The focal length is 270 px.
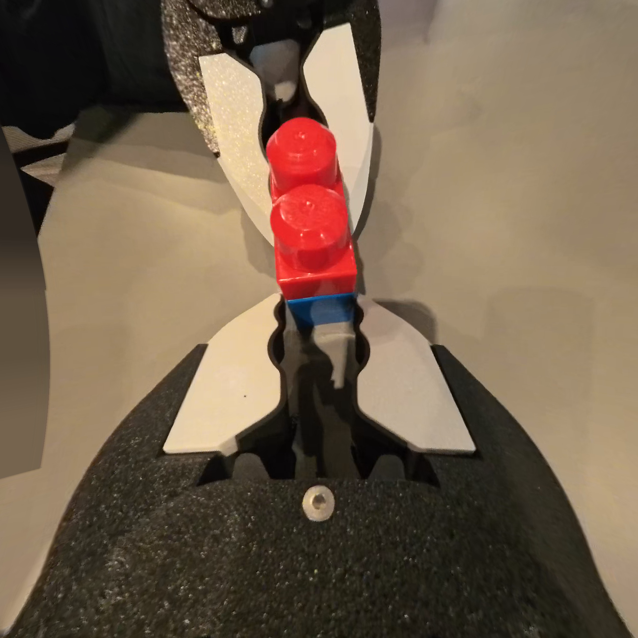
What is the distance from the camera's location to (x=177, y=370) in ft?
0.27

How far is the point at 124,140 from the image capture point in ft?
0.72

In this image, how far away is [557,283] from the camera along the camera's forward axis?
0.16 m

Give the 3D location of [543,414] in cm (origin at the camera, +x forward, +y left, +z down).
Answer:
(13.4, -11.2, 4.8)

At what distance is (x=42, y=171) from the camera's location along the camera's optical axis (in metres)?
0.35

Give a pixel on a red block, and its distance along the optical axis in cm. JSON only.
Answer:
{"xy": [312, 238], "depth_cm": 8.6}

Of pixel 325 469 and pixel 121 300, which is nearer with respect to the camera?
pixel 325 469

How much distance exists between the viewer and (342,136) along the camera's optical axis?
0.443 ft

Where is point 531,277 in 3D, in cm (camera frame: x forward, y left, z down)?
(16.0, -12.6, -2.4)

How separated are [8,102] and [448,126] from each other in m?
0.34

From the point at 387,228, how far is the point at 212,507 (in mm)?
172

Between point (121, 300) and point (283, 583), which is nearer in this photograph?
point (283, 583)

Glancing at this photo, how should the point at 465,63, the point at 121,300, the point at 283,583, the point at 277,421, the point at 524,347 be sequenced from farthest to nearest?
the point at 465,63, the point at 121,300, the point at 524,347, the point at 277,421, the point at 283,583

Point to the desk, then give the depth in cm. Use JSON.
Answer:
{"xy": [517, 207], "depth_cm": 17.7}

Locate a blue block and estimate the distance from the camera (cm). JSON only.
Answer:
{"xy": [322, 309], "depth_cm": 12.7}

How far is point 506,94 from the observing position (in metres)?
0.21

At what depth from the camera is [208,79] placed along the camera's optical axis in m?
0.12

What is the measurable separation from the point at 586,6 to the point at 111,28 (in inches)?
16.00

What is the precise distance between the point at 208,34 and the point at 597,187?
0.809ft

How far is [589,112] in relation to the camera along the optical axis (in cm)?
20.2
